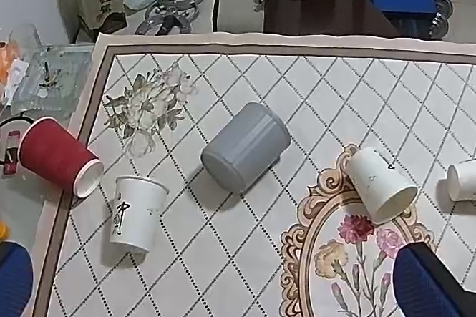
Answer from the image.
Measuring in pixels up from the bottom edge of the photo, is the white paper cup seen at 384,187 at a lesser height than the grey cup seen at 256,136?
yes
Suppose a toss meant for the white paper cup seen at 384,187 hit the grey cup seen at 256,136 instead. Did it go wide to the left or right of the target, as seen by the camera?
left
If you walked around to the far side and faced the camera, would the grey cup seen at 256,136 be on your right or left relative to the red cup seen at 54,155?
left
Would the NumPy slice img[:, img.shape[1] // 2:] include the white paper cup seen at 384,187?
yes
